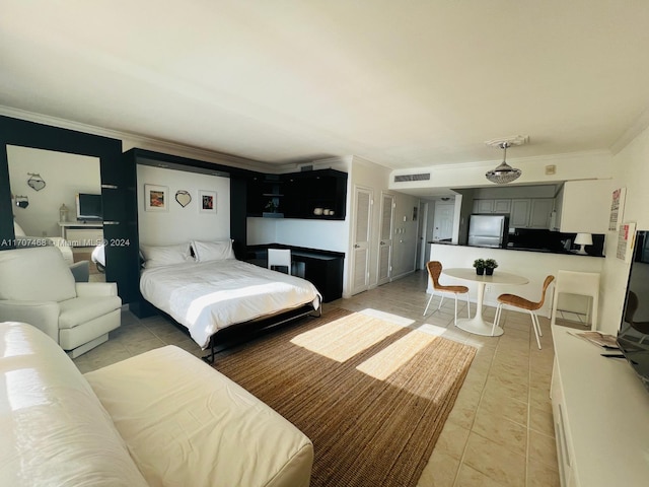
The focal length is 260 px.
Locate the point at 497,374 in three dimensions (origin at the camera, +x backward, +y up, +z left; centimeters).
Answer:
(-254, -126, -166)

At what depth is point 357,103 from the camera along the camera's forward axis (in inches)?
96.6

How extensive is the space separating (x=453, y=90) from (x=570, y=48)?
707mm

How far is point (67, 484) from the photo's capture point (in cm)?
66

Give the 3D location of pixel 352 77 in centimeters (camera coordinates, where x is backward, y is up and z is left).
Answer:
(-198, 124, -21)

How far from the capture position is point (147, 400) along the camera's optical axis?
1.31m

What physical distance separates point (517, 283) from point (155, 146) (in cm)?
540

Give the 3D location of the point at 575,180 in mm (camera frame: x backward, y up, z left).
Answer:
(-3797, 909, -3600)

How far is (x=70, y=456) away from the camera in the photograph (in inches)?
29.7

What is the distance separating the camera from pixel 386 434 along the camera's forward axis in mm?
1806

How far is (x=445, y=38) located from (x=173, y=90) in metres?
2.16

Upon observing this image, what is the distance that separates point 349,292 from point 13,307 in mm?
4099

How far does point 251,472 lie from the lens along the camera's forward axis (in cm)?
96

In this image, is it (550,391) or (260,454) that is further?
(550,391)

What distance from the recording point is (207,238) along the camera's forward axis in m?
4.79

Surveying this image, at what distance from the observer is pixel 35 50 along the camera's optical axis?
1.79 meters

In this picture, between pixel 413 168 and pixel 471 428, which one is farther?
pixel 413 168

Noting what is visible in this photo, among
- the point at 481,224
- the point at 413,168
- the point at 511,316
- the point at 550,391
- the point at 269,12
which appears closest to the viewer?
the point at 269,12

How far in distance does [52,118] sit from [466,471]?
17.1ft

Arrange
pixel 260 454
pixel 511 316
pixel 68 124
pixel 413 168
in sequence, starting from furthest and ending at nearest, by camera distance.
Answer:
pixel 413 168 → pixel 511 316 → pixel 68 124 → pixel 260 454

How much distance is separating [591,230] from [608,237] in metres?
0.20

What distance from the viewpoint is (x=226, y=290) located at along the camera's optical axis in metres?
2.95

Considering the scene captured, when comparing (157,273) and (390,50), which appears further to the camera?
(157,273)
